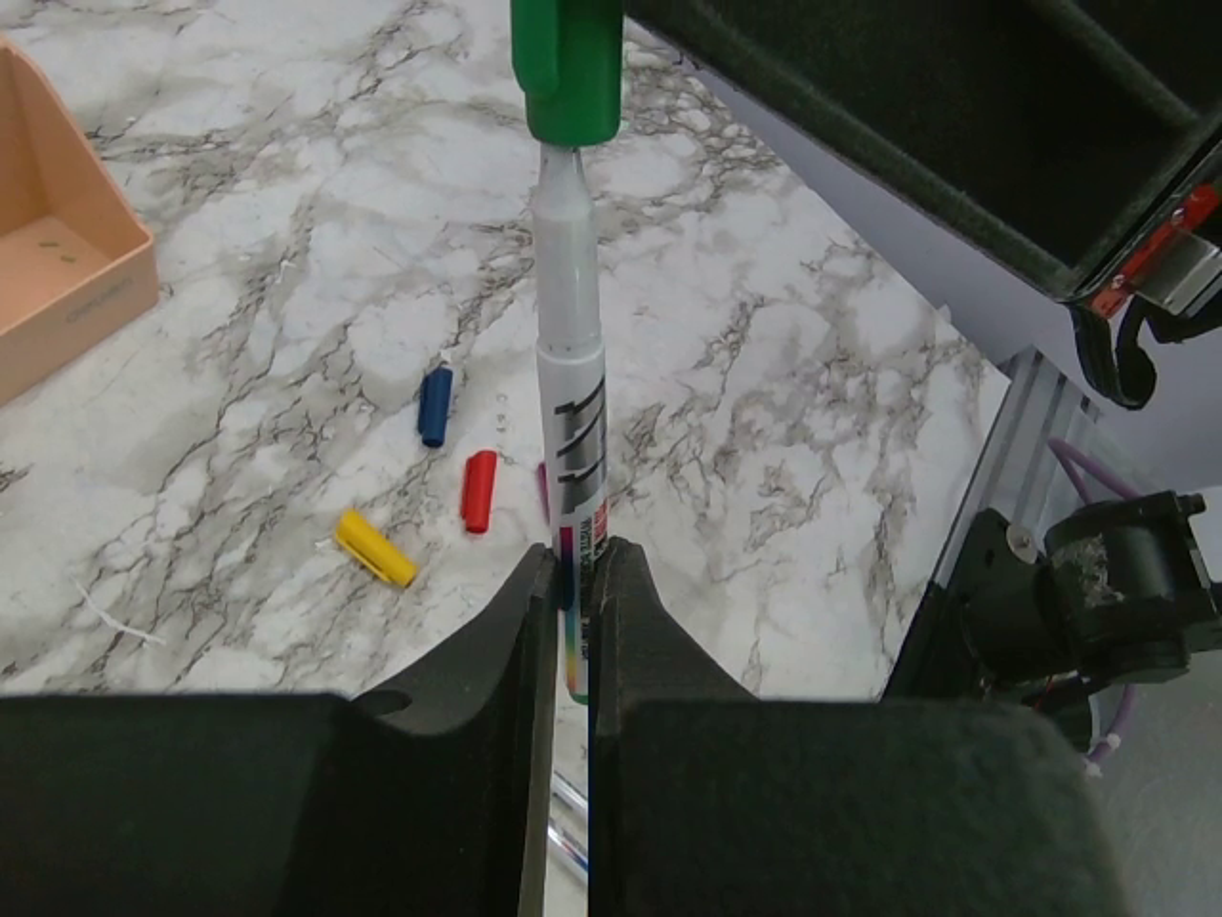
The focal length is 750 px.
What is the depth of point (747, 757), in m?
0.032
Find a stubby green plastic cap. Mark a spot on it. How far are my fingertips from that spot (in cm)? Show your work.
Where the fingertips would meet: at (581, 562), depth ≈ 14.9 cm
Stubby green plastic cap: at (566, 39), depth ≈ 7.7 cm
Ahead = object depth - fingertip depth = 7.7 - 14.9 = -7.2 cm
Right of the fingertips ≈ 0.2 cm
Down from the fingertips ≈ -6.3 cm
Straight-line distance = sqrt(ahead^2 + right^2 + down^2) = sqrt((-7.2)^2 + 0.2^2 + (-6.3)^2) = 9.6 cm
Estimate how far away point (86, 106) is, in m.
0.367
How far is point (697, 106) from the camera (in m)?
0.603
